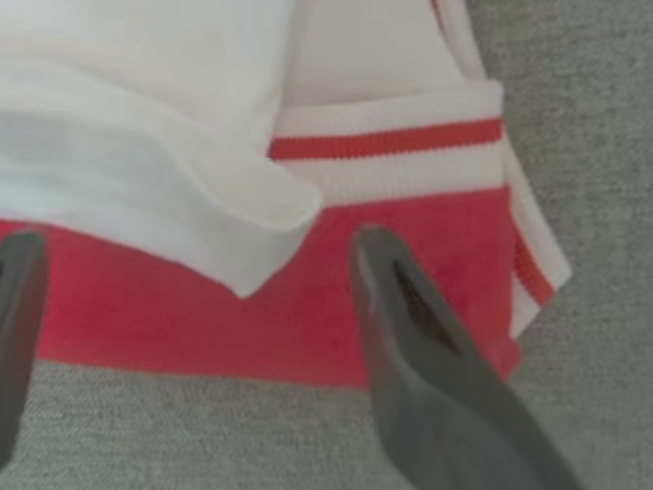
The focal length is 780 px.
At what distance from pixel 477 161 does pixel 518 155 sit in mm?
19

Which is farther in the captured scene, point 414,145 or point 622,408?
point 622,408

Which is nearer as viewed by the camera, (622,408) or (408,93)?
(408,93)

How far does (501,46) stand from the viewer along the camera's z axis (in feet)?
0.401

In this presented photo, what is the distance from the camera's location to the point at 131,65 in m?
0.109

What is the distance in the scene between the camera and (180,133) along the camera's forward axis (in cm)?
10.8

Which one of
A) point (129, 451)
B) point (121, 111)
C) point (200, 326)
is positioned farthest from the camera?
point (129, 451)

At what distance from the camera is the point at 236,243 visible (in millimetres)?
115

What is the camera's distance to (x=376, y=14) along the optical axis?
0.362 feet

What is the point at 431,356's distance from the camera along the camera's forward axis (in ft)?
0.286

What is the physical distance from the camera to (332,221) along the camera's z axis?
0.119 meters

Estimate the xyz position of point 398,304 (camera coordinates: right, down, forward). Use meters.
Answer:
(0.008, 0.007, 0.094)

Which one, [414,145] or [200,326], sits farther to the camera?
[200,326]

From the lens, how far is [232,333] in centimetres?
14.0

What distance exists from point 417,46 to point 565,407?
0.235 ft

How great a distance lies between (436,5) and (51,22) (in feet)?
0.190

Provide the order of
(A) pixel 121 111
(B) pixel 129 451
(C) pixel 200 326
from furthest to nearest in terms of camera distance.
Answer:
(B) pixel 129 451 > (C) pixel 200 326 > (A) pixel 121 111

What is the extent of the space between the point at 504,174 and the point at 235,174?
3.8 cm

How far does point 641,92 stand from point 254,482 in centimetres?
10.3

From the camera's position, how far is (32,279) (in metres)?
0.096

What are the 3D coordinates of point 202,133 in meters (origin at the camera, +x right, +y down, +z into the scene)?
(-0.018, -0.016, 0.109)

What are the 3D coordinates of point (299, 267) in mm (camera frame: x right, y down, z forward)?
(-5, 3, 127)

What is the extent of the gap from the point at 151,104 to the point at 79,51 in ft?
0.046
